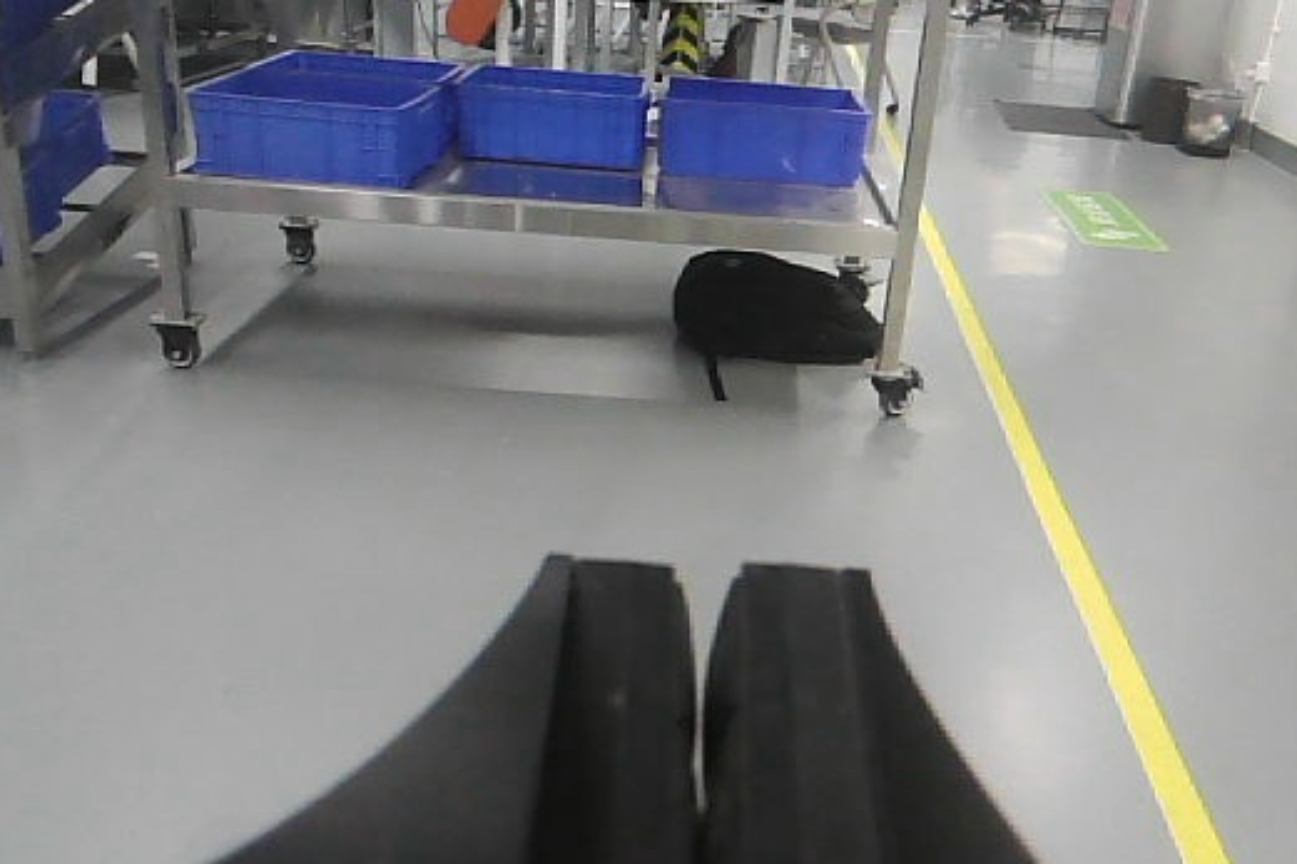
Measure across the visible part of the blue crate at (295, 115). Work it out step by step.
Physical size: about 53.3 cm
Endpoints: (191, 108), (455, 126)
Apparent size = sqrt((455 - 191)^2 + (126 - 108)^2) = 265 px
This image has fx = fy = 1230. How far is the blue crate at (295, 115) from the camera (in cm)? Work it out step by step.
Distance from the camera = focal length * physical size / apparent size = 1230 * 53.3 / 265 = 247.4 cm
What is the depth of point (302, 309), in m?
2.858
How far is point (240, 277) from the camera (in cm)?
305.1
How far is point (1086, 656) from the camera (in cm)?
173.8
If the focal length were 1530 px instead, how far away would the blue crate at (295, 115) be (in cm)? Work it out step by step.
Distance from the camera = focal length * physical size / apparent size = 1530 * 53.3 / 265 = 307.7 cm
